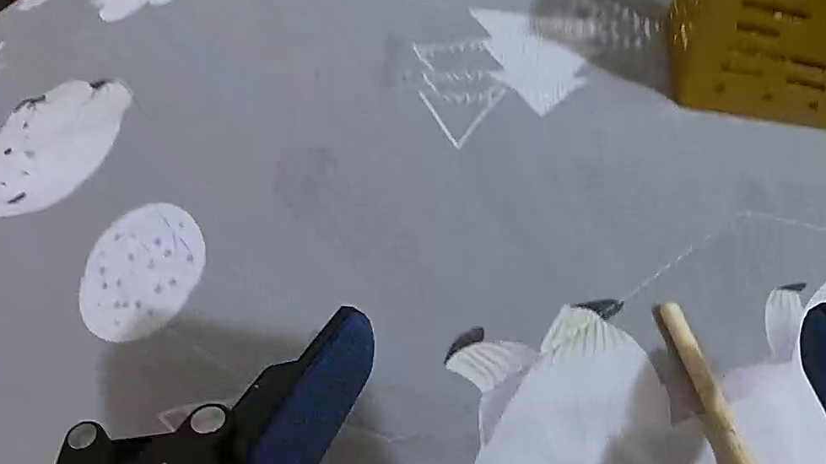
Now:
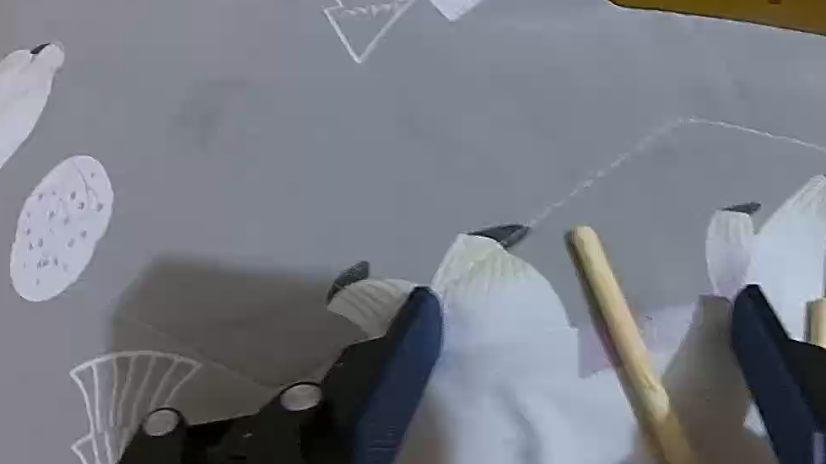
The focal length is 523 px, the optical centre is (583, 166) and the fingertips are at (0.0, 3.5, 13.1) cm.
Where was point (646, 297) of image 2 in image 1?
[722, 359]
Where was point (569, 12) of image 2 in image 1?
[641, 112]
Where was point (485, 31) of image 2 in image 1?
[571, 128]
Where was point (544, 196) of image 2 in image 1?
[631, 276]
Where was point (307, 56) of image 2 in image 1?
[406, 136]
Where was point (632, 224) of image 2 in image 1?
[704, 301]
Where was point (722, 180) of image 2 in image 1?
[774, 264]
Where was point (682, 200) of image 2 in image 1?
[742, 281]
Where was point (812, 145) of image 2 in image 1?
out of view
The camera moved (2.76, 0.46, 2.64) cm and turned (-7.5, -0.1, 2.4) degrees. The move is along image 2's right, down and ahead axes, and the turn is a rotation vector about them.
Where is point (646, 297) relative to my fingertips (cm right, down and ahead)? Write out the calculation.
Same point in image 1: (722, 359)
Lens distortion: too large to triangulate
Estimated depth ≈ 12.6 cm
Right of the camera ≈ 1.6 cm
Down from the camera ≈ 3.3 cm
Offset = (right, down, depth) − fingertips = (1.6, 3.3, 12.6) − (0.0, 3.5, 13.1) = (1.6, -0.2, -0.5) cm
Between the fingers? yes
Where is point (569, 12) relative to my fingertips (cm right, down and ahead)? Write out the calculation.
Same point in image 1: (641, 112)
Lens distortion: small
With the camera's turn undone = (641, 112) rotated by (7.5, 0.1, -2.4) degrees = (639, 39)
Disparity in x = 639 − 569 = 70 px
Pixels from centre = 639 − 583 = 56 px
Depth = (focal length × move right − pixels from centre × move ahead) / disparity = (523 × 2.76 − 56 × 2.64) / 70 = (1443.48 − 147.84) / 70 = 1295.64 / 70 = 18.5 cm
Right of the camera ≈ -0.5 cm
Down from the camera ≈ -5.6 cm
Offset = (right, down, depth) − fingertips = (-0.5, -5.6, 18.5) − (0.0, 3.5, 13.1) = (-0.5, -9.1, 5.4) cm
Between the fingers? no
